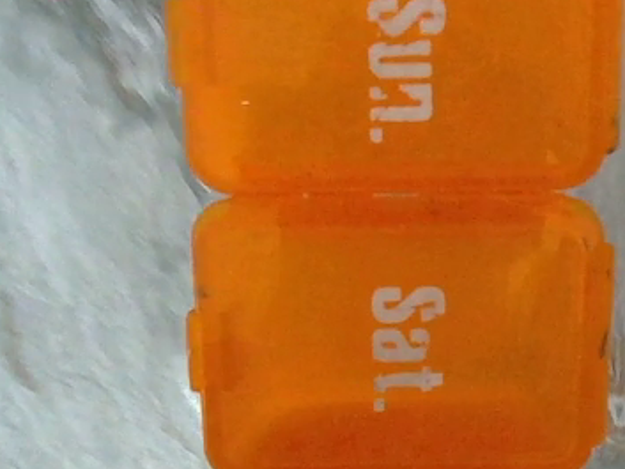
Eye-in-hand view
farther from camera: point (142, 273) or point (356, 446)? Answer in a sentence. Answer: The farther one is point (142, 273).
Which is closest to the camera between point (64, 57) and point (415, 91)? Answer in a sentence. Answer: It's point (415, 91).
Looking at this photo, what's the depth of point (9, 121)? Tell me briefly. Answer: 9.6 inches from the camera.
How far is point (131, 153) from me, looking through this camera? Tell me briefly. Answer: 8.7 inches.
